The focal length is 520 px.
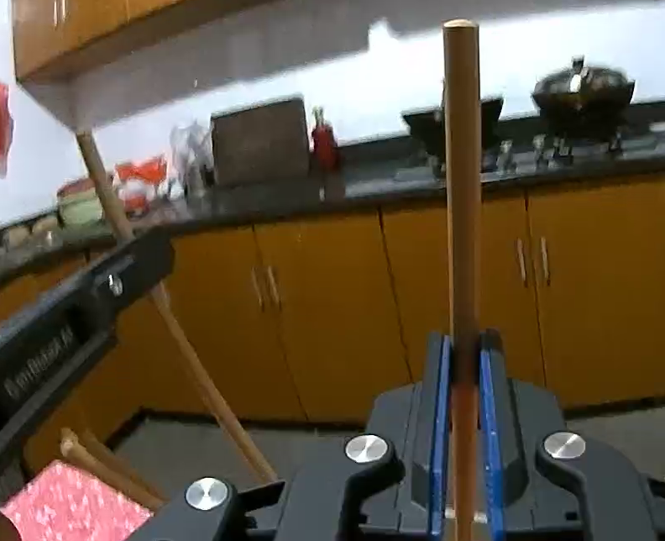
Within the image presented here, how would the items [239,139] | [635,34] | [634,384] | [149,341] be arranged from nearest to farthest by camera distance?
[634,384]
[635,34]
[149,341]
[239,139]

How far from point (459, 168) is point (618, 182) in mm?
1220

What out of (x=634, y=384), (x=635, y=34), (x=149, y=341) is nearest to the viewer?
(x=634, y=384)

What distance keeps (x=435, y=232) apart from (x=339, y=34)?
3.057 feet

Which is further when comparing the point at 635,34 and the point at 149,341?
the point at 149,341

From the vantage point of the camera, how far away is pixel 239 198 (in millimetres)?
1724

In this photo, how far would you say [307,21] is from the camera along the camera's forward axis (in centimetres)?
179.4

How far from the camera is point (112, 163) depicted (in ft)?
7.57

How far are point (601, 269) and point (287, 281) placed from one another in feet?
2.81

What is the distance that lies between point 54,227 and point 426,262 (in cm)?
173.4

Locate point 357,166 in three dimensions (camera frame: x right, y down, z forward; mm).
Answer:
(82, -357, 1773)

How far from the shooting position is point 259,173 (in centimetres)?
196.0

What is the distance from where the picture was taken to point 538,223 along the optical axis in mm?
1196

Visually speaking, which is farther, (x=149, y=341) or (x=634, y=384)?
(x=149, y=341)

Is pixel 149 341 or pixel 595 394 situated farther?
pixel 149 341

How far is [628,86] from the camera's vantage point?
1205mm

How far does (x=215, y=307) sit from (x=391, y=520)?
62.85 inches

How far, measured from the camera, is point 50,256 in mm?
1624

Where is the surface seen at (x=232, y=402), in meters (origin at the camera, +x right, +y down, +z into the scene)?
(-0.361, 0.453, 1.739)

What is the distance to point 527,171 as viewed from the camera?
1.17 meters

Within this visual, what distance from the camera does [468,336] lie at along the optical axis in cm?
10.2

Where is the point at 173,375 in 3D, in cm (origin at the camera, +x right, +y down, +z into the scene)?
(-58.9, 37.9, 180.3)

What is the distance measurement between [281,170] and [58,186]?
1.24 m
